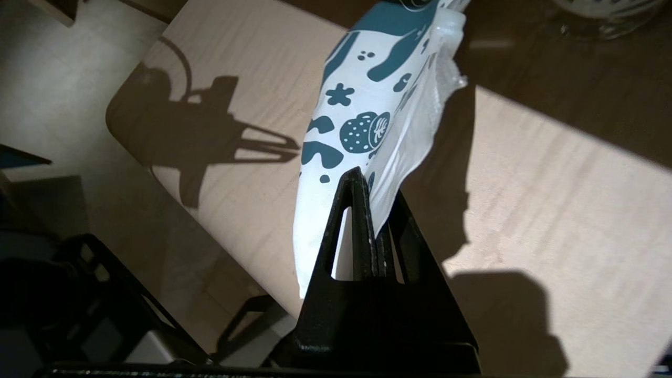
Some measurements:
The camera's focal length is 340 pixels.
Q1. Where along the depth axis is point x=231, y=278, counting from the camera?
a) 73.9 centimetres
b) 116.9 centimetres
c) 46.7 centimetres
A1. b

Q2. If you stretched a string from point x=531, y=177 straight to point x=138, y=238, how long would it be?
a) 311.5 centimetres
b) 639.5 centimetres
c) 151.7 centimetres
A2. c

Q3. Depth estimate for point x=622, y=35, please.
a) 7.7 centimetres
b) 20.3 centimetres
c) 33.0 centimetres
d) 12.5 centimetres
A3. b

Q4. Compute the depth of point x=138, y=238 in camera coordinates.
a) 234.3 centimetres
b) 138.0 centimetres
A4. b

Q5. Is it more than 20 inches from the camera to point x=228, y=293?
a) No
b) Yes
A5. b

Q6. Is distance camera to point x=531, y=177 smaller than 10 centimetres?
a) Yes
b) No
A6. b

